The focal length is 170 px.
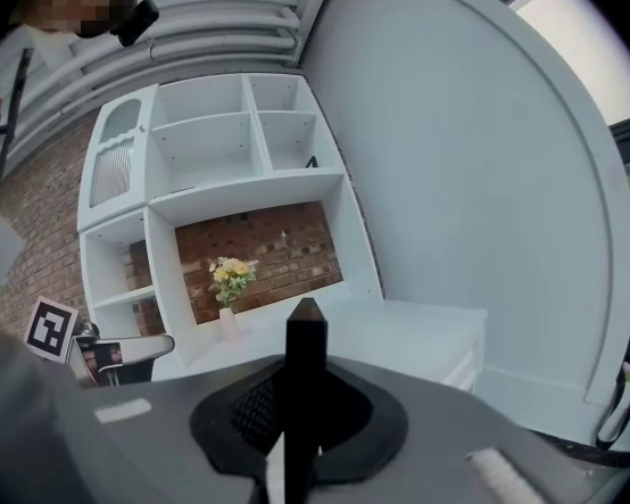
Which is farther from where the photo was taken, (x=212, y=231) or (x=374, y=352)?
(x=212, y=231)

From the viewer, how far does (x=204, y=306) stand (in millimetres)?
640

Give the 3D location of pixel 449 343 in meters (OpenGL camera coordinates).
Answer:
(0.248, -0.158, -0.243)

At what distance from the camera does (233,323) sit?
520mm

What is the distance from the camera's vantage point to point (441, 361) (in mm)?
209

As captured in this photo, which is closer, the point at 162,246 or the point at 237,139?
the point at 162,246

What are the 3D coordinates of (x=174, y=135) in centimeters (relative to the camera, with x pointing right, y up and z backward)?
(-52.2, 45.9, -47.0)

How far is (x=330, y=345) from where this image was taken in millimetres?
369

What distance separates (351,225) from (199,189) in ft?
1.789

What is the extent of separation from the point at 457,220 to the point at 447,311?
0.361 m

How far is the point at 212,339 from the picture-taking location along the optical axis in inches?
22.01

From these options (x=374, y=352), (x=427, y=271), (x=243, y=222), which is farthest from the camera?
(x=243, y=222)

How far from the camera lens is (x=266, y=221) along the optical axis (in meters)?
0.810

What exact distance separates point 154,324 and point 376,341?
0.879 m

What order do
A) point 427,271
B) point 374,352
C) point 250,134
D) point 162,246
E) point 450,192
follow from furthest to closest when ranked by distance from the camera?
point 427,271, point 250,134, point 450,192, point 162,246, point 374,352

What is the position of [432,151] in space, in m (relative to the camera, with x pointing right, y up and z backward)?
(0.448, 0.385, -0.544)

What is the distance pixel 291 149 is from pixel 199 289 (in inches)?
32.40

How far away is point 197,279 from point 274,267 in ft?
1.174

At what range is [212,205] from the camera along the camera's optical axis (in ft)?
1.802

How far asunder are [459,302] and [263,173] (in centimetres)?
87.2

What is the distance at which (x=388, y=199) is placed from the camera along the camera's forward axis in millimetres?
788

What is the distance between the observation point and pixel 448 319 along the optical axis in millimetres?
325

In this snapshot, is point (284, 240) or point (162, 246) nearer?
point (162, 246)
